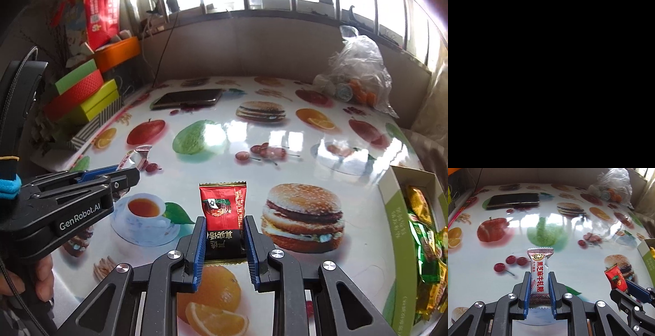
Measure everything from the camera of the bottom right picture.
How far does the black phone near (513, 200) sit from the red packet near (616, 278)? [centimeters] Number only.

31.9

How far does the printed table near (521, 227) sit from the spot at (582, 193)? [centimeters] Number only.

33.2

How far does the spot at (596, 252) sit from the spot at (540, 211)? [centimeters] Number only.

17.9

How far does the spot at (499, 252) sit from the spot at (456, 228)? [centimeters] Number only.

16.9

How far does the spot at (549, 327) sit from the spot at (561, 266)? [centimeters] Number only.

10.6

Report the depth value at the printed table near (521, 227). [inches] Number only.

9.2

